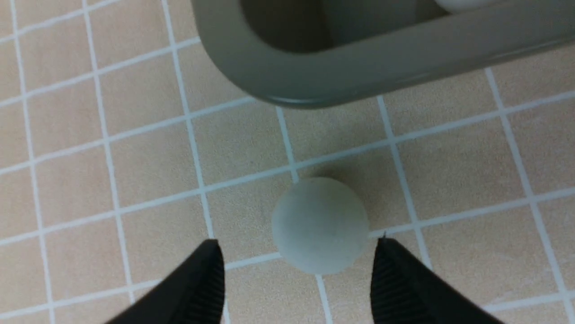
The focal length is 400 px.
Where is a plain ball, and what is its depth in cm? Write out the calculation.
Location: (320, 223)
Opposite edges: (320, 177), (320, 274)
Apparent size = 274 − 177 = 97 px
Real size ≈ 3.8 cm
Depth = focal length × real size / apparent size = 400 × 3.8 / 97 = 15.7 cm
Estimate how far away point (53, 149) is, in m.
0.223
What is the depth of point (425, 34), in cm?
10.1
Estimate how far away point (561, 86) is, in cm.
17.4
